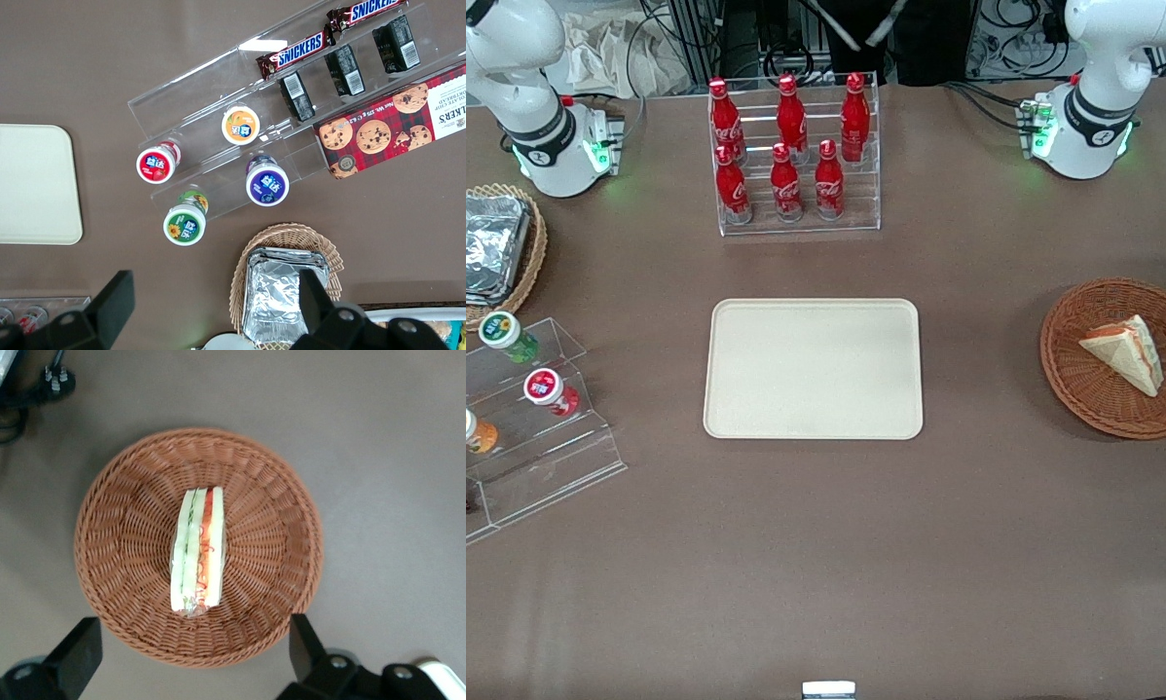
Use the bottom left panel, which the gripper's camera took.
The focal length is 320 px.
The distance between the camera and the reddish wicker basket at x=123, y=488 comes out to thirty-nine centimetres.
For the reddish wicker basket at x=123, y=488, the width is twenty-nine centimetres.
